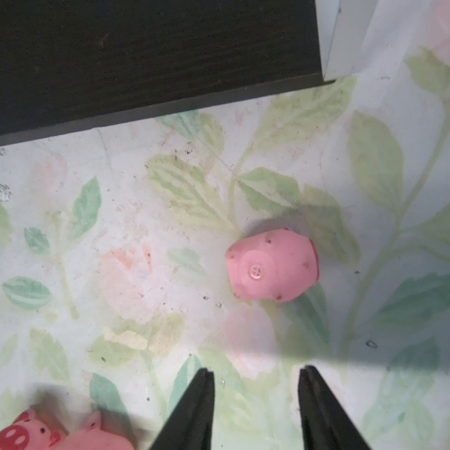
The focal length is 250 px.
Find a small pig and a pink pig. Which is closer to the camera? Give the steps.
Small pig: pixel (27, 435), depth ≈ 14.1 cm
Pink pig: pixel (272, 261), depth ≈ 11.1 cm
Depths: 11.1 < 14.1
Closer to the camera: pink pig
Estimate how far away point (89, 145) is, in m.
0.154
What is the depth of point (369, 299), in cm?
13.2
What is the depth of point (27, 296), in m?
0.163
